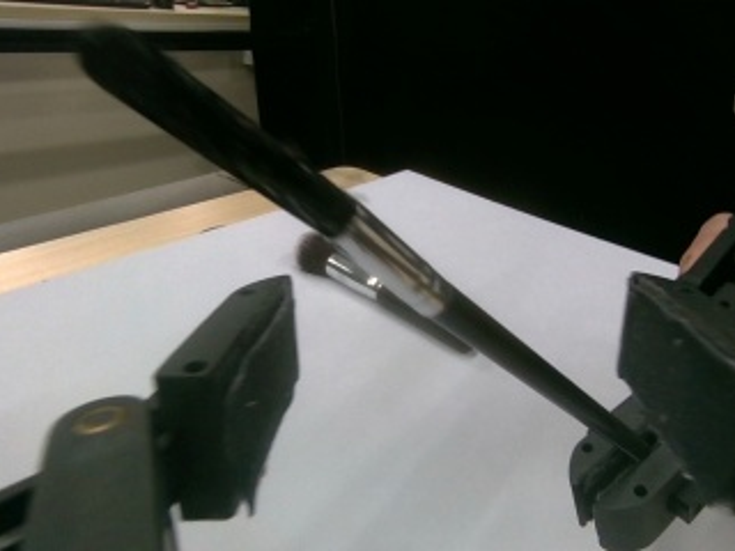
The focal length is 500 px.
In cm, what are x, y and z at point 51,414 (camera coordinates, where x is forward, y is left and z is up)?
(25.9, 15.5, -6.9)

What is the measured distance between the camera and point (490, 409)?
277mm

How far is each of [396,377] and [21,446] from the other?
18.4cm

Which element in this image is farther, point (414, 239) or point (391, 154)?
point (391, 154)

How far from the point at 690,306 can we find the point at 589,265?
386 millimetres

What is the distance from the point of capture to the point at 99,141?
56.47 inches

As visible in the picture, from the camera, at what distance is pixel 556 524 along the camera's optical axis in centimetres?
21.7

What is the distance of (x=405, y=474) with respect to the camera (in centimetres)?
23.8

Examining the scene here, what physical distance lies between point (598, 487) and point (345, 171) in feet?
1.896

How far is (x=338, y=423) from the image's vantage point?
264 mm

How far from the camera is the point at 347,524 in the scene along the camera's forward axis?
0.214 m

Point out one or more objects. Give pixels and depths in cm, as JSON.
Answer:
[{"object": "black brush", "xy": [384, 260], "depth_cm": 6.3}]

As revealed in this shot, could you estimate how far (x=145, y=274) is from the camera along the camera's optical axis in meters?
0.376

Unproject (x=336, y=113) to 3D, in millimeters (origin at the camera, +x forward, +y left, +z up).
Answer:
(1443, 85, 465)

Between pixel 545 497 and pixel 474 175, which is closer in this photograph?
pixel 545 497

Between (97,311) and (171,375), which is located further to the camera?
(97,311)

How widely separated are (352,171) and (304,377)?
1.380 feet

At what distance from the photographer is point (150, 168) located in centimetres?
158.1
